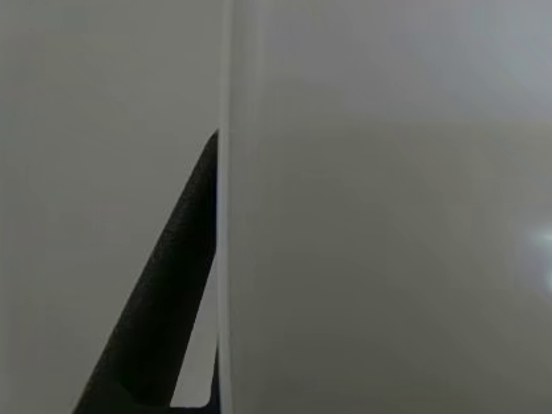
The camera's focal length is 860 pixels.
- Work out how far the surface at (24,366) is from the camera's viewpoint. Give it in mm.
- 197 mm
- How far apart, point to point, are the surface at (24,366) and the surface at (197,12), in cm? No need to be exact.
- 9 cm
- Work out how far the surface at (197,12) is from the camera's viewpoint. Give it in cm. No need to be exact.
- 21 cm
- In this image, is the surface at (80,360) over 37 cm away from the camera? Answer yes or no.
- no
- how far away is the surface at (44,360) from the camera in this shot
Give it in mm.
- 197 mm
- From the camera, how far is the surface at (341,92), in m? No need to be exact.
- 0.07 m
